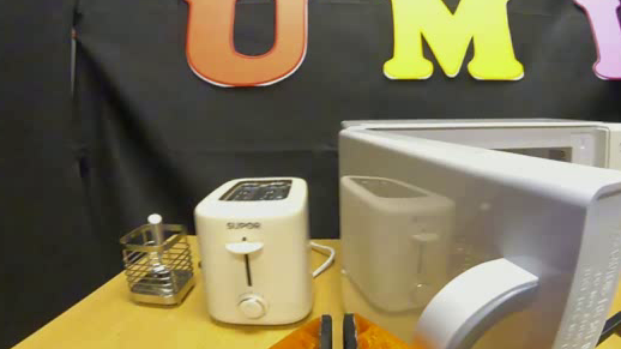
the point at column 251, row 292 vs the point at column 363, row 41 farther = the point at column 363, row 41
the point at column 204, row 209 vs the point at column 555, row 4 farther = the point at column 555, row 4
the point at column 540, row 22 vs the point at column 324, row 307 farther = the point at column 540, row 22
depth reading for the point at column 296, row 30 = 31.5 inches
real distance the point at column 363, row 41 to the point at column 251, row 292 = 26.0 inches
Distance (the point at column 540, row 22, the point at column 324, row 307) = 35.5 inches
